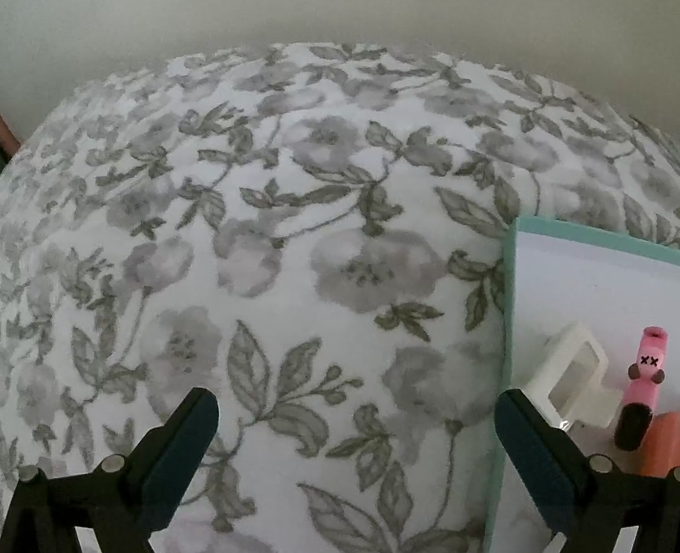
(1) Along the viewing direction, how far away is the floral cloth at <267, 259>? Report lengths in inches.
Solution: 8.6
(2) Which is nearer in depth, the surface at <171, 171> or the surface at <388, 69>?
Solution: surface at <171, 171>
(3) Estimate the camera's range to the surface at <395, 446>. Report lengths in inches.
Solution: 6.2
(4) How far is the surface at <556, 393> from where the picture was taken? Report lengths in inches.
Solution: 5.3
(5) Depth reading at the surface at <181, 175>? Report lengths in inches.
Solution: 10.5
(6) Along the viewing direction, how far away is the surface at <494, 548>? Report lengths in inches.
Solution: 4.7
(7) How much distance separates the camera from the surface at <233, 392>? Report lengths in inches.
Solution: 7.1
